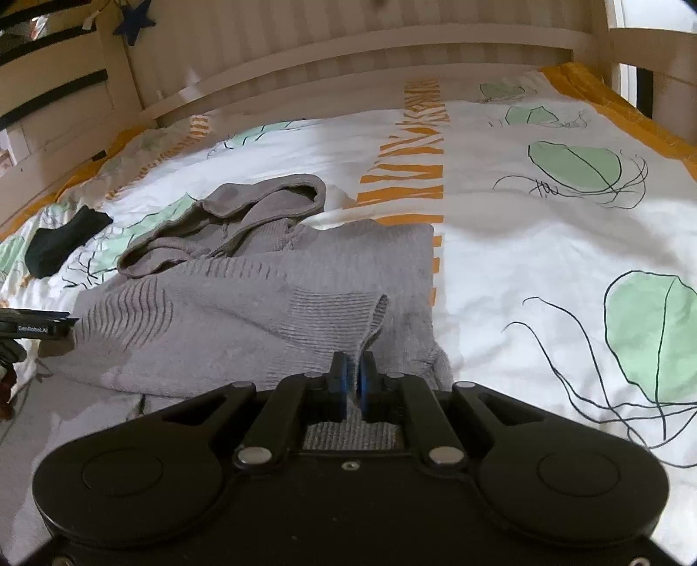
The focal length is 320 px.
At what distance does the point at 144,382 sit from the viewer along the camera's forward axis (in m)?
0.167

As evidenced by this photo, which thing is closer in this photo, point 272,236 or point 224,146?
point 272,236

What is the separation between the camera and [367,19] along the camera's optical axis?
776 millimetres

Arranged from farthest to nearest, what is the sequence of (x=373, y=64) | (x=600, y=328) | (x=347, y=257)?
(x=373, y=64) > (x=347, y=257) > (x=600, y=328)

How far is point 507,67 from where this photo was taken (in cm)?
72.4

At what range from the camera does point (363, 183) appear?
36.6 centimetres

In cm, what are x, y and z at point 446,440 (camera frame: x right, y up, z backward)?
(1.9, -3.2, -6.1)

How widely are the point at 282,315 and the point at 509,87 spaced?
0.823 metres

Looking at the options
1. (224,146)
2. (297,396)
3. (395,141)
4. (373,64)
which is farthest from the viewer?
(373,64)

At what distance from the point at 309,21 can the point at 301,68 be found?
0.179 metres

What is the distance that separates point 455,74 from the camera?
780 mm

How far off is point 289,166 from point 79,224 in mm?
510

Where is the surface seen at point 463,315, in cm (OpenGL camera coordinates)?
(6.5, -1.7, -18.4)

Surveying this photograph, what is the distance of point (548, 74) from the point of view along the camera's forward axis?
2.058 ft

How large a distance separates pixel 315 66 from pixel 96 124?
96.0 cm

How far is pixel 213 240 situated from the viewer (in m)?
0.330

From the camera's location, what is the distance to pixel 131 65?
97.4 centimetres

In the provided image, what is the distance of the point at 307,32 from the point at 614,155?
3.321ft

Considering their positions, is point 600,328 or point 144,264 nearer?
point 600,328

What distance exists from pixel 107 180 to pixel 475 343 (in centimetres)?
111.2

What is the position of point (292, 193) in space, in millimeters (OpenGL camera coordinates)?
(-64, 98, -329)

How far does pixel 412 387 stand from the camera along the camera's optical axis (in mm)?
89

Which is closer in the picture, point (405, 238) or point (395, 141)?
point (405, 238)
